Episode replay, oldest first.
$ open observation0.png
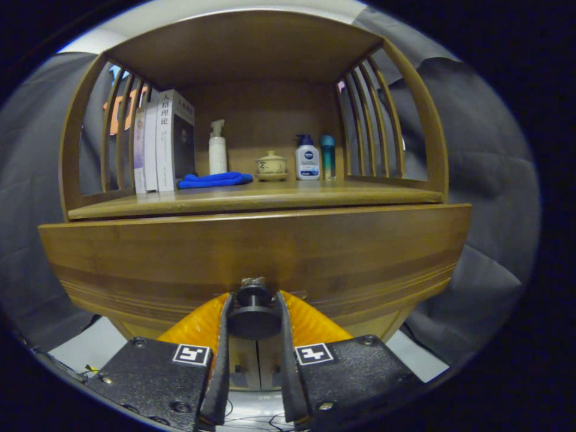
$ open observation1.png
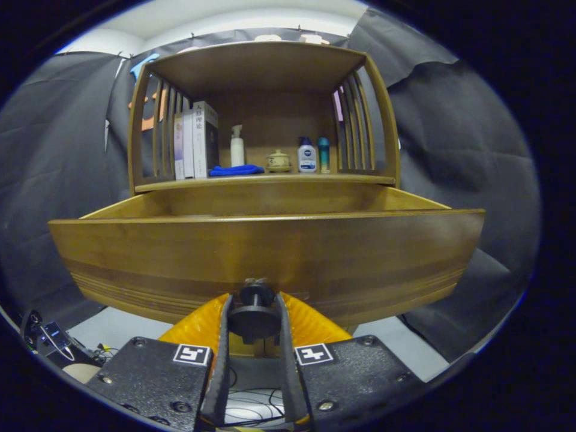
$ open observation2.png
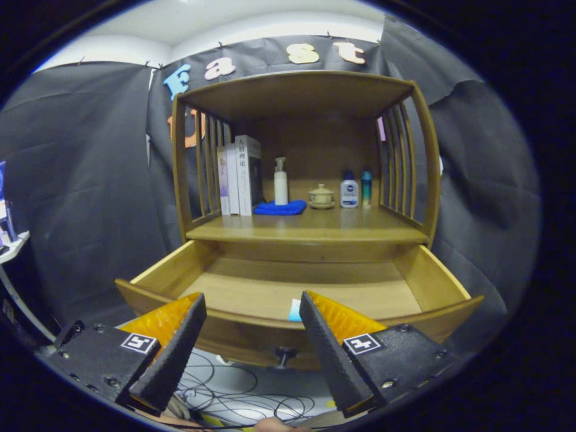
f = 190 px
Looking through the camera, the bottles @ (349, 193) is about 0.628 m away.
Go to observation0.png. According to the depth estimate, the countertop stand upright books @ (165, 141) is 0.301 m from the camera.
